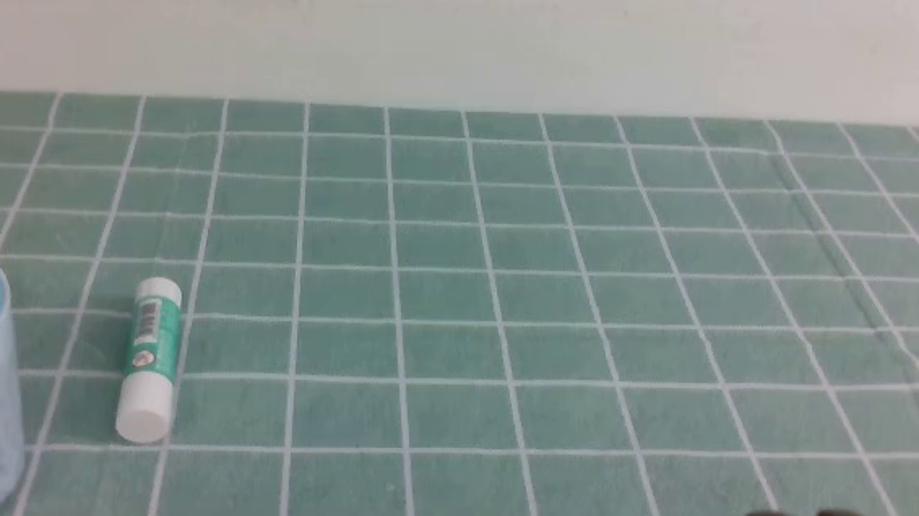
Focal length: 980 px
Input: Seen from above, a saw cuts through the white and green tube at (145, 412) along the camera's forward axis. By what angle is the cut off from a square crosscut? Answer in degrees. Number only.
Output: 83
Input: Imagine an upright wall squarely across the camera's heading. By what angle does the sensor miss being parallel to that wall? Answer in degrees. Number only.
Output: 37
